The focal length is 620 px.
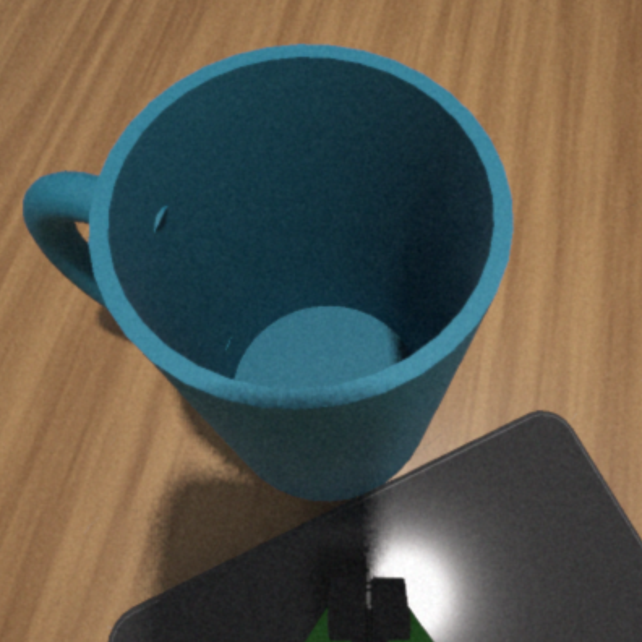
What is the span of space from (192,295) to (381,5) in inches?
7.33

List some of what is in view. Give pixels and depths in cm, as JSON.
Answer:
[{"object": "mug", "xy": [294, 253], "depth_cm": 17.4}, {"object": "phone", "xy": [477, 574], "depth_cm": 17.1}]

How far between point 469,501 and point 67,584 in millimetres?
121

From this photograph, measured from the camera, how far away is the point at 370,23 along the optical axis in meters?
0.264

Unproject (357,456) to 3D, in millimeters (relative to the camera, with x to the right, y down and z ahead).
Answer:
(7, 28, 126)

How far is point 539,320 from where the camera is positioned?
208 mm

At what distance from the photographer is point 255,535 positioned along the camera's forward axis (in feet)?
0.609

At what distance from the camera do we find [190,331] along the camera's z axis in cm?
14.9

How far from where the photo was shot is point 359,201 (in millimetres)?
149

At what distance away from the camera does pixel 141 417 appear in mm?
202

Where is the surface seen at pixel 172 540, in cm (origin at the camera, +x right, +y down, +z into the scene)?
(-4.5, 6.6, 18.6)

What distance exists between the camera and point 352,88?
0.115m

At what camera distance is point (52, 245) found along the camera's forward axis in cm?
14.3
